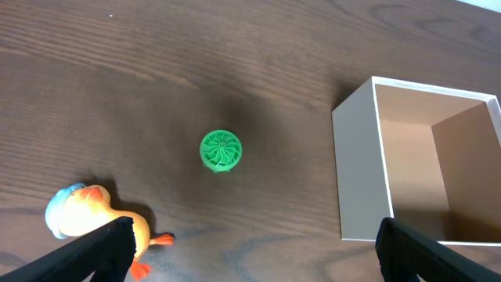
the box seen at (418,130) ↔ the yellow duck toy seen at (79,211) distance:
48.1 cm
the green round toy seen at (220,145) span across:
5.1 cm
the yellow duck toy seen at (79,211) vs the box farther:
The box
